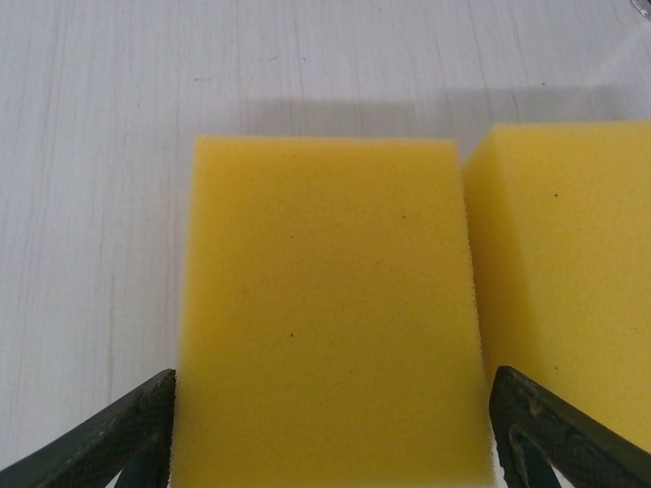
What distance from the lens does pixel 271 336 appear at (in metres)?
0.09

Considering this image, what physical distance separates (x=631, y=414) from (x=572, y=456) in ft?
0.12

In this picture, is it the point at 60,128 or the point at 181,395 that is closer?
the point at 181,395

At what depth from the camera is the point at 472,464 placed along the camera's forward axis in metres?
0.08

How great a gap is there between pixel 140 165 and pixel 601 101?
0.17m

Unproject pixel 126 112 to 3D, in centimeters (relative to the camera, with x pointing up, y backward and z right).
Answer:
(4.4, -13.1, -6.7)

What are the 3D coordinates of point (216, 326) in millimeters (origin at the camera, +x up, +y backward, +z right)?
(-18, -86, -25)

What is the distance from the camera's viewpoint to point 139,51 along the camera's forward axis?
5.41 inches

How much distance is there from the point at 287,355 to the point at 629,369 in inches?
3.10

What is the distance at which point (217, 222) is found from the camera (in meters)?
0.09

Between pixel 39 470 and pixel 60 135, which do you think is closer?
pixel 39 470

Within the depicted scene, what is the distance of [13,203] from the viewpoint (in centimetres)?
12.0

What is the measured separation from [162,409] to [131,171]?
7.7cm

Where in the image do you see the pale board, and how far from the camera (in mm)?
(103, 153), 127 mm

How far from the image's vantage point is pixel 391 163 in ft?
0.33

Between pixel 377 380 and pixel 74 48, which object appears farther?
pixel 74 48

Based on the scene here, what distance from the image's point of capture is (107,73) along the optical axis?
0.13m

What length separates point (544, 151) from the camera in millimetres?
105
